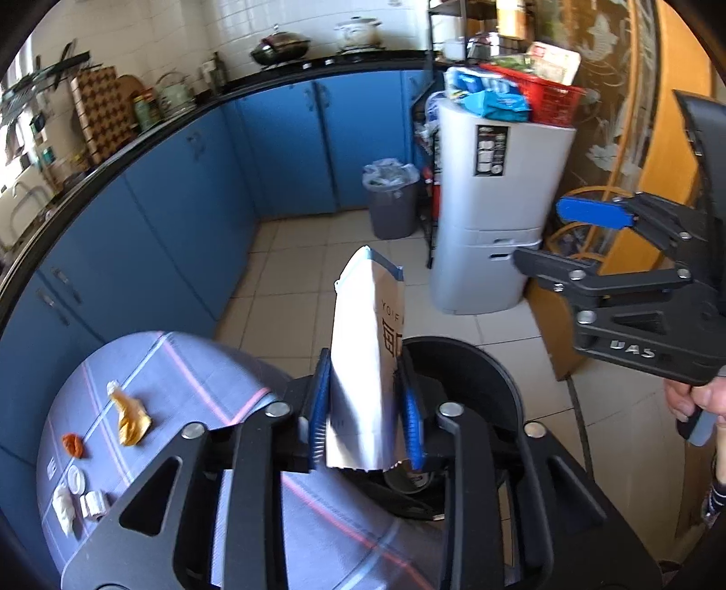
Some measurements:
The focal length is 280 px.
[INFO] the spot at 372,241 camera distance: 1305 mm
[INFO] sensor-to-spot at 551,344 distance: 793 mm
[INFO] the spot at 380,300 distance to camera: 101 mm
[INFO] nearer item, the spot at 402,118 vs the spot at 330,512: the spot at 330,512
